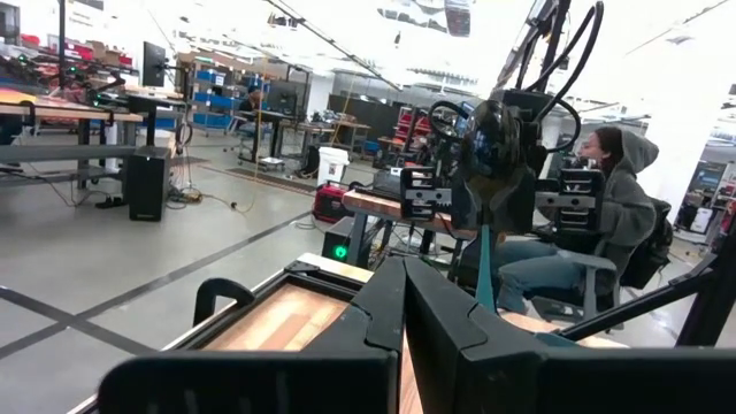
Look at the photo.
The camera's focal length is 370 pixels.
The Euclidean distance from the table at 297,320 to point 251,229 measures 3.03 metres.
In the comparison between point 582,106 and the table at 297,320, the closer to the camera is the table at 297,320.
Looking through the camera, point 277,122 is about 5.36 metres away.
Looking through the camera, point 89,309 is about 1.93 metres away.
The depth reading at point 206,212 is 3.74 metres.
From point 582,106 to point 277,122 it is 4.06 metres.
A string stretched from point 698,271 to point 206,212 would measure 3.83 metres.
